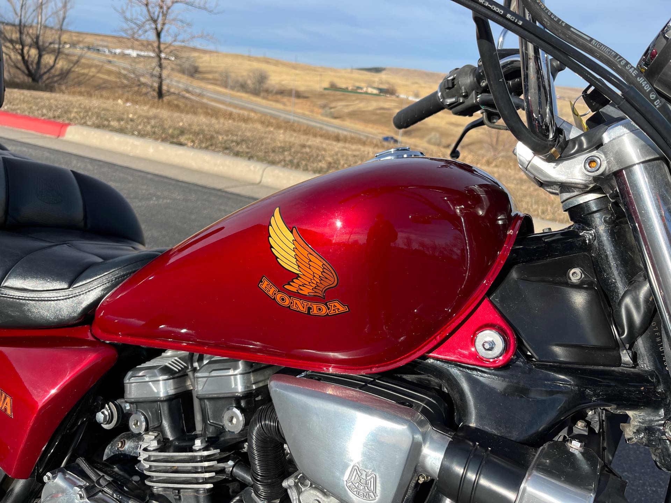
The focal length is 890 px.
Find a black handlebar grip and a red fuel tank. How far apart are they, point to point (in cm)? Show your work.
Black handlebar grip: pixel (418, 111), depth: about 144.3 cm
Red fuel tank: pixel (328, 271), depth: about 117.4 cm
Offset in the image plane: about 29.1 cm
Depth offset = 144.3 - 117.4 = 26.9 cm
Distance = sqrt(offset in the image plane^2 + depth offset^2) = sqrt(29.1^2 + 26.9^2) = 39.6 cm
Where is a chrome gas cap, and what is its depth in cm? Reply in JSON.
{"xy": [396, 153], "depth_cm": 133.2}
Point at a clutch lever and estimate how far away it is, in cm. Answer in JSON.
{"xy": [484, 119], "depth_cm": 129.7}
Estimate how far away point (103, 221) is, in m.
1.808
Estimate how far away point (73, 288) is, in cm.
145.4
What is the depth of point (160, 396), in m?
1.402
